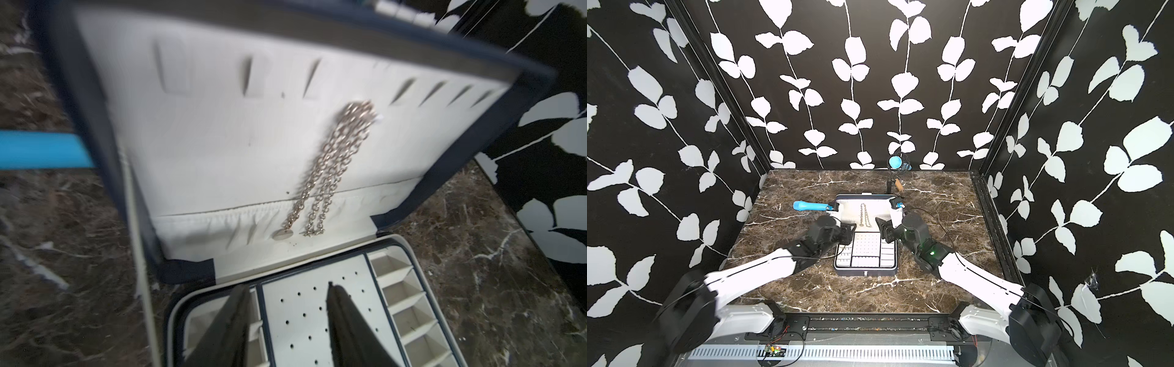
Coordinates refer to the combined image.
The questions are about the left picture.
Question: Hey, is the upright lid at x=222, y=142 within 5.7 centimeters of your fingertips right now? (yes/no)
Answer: no

